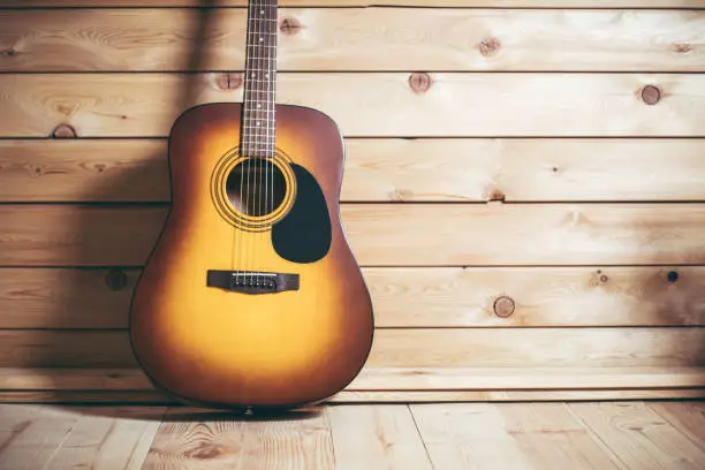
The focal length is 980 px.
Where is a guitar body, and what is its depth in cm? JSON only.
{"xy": [245, 237], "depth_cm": 161.5}
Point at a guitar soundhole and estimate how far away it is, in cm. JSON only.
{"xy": [256, 187], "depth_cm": 165.6}
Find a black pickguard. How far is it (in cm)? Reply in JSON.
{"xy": [304, 222], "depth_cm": 162.4}
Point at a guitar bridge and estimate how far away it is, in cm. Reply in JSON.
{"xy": [252, 281], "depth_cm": 160.6}
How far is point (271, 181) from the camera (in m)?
1.648
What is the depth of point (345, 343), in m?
1.627
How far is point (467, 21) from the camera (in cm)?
178.0
